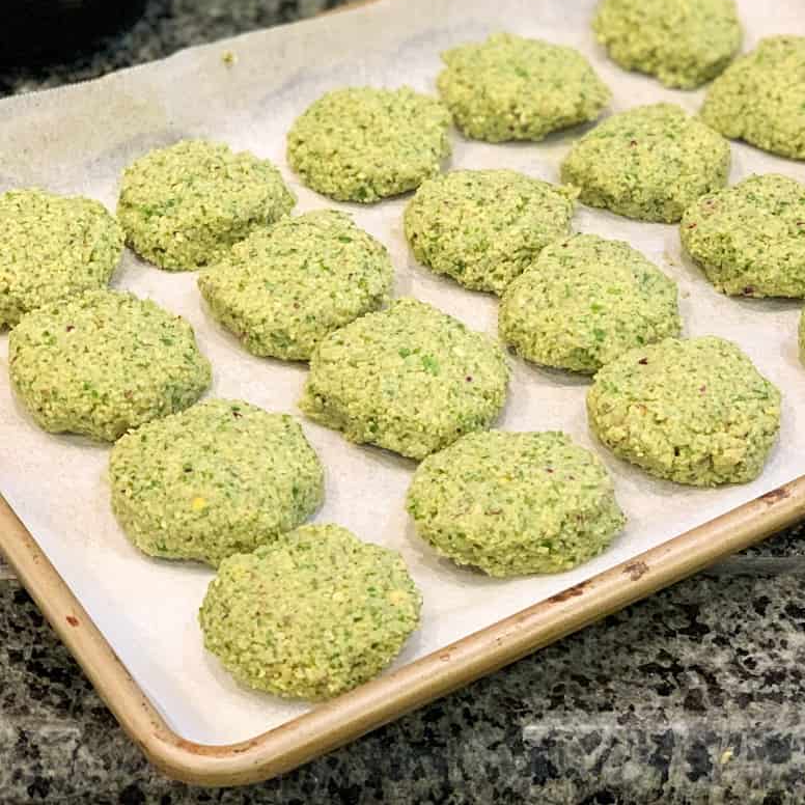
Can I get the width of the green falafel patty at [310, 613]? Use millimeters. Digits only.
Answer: 56
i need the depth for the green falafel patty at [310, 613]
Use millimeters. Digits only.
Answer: 579
